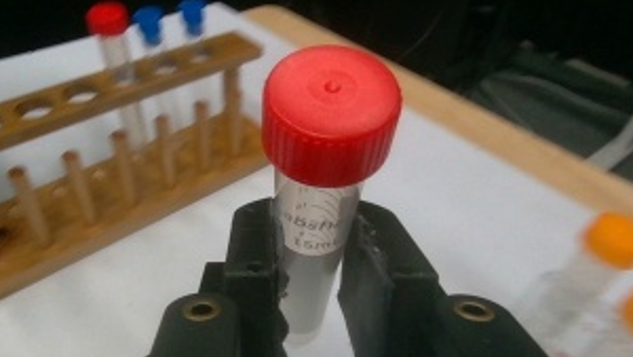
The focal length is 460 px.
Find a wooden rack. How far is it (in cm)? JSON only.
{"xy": [22, 237], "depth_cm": 29.1}
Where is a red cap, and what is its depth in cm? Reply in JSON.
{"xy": [108, 13], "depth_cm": 26.2}
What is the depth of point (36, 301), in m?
0.277
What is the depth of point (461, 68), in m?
1.599
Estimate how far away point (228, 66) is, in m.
0.332
